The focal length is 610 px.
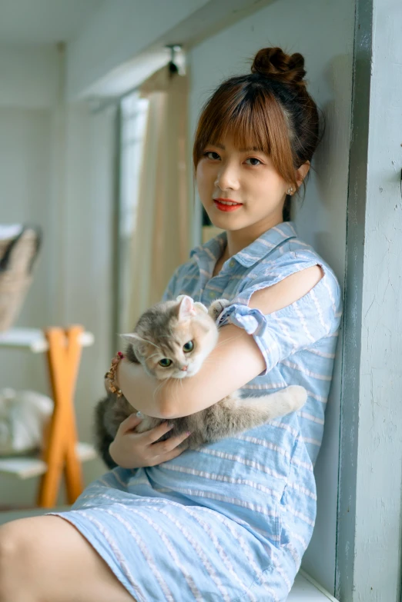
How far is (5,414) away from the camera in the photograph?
239 centimetres

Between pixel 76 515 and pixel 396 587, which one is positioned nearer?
pixel 76 515

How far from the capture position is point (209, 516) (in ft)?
3.31

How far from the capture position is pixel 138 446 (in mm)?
1114

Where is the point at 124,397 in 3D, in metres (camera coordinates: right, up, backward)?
(-0.16, -0.20, -1.27)

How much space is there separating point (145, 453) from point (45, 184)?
2053mm

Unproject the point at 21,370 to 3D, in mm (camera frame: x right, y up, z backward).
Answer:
(-862, -336, -2910)

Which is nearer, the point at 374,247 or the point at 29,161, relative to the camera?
the point at 374,247

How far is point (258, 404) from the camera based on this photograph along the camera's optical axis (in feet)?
3.46

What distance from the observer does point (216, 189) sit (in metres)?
1.18

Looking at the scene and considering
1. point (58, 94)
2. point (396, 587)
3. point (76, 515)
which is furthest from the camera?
point (58, 94)

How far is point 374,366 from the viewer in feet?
3.67

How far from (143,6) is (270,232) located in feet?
3.72

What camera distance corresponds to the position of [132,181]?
267 cm

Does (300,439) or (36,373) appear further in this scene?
(36,373)

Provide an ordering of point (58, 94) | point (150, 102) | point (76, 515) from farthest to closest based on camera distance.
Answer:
point (58, 94)
point (150, 102)
point (76, 515)

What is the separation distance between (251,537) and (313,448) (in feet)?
0.77

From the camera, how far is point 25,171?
2832mm

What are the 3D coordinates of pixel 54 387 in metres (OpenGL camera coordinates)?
(-0.59, -0.34, -2.42)

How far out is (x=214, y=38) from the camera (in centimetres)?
168

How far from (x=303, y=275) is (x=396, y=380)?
0.93 feet

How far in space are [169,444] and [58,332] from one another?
1.45m

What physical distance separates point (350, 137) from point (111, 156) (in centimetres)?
181
